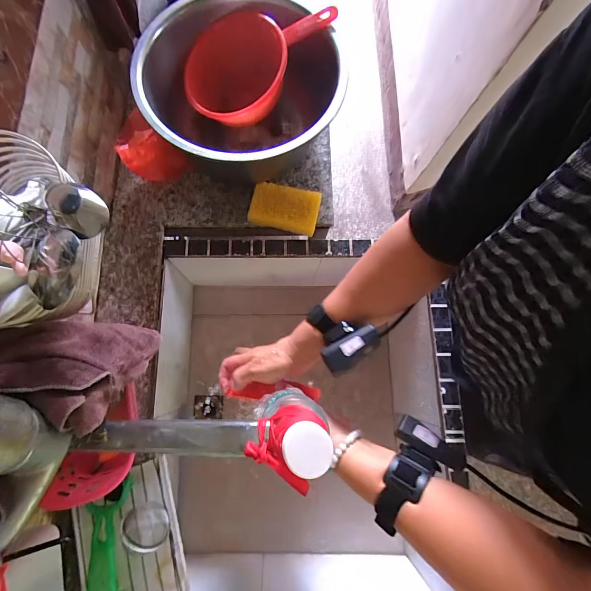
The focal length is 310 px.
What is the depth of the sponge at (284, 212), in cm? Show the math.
Endpoints: (250, 202), (318, 215)
Real span: about 13.0 cm
Span in pixels = sqrt((318 - 250)^2 + (215 - 202)^2) = 69 px
Distance from the camera = focal length * real span / span in pixels = 310 * 13.0 / 69 = 58.4 cm
